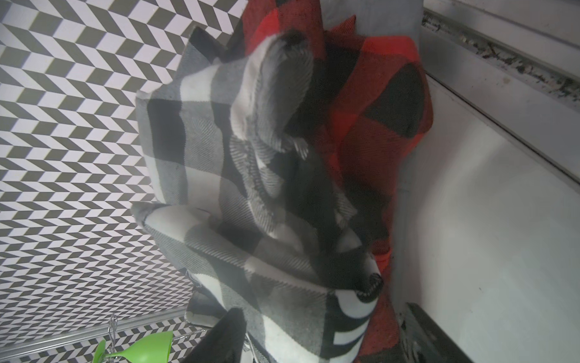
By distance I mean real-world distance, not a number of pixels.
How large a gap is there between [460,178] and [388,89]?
6.2 centimetres

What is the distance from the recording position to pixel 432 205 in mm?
128

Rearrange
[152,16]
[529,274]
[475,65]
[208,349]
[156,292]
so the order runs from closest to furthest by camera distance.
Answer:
[208,349], [529,274], [475,65], [152,16], [156,292]

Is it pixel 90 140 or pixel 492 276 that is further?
pixel 90 140

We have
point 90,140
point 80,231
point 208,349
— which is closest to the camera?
point 208,349

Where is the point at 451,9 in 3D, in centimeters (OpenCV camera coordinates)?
(9.7, -9.6, 12.9)

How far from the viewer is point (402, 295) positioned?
0.472 ft

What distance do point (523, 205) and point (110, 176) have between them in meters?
0.581

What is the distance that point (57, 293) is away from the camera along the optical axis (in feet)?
2.009

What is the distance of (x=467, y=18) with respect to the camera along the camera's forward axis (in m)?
0.122

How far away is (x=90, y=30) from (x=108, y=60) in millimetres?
35

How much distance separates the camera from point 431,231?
0.128 m

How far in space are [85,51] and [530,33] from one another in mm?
456

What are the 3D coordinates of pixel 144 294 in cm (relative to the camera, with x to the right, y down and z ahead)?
(-51.1, 37.2, 76.7)

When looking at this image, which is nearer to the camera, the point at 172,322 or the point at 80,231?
the point at 80,231

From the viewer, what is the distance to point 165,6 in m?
0.303

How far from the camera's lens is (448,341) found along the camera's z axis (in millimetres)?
65

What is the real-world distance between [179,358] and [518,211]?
46.03 inches

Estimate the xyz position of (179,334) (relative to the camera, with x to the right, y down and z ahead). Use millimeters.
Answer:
(-471, 612, 921)

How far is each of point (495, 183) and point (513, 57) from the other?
0.059 m

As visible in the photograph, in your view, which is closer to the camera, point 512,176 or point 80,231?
point 512,176

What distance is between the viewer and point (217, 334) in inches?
2.90

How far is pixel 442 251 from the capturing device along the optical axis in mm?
122
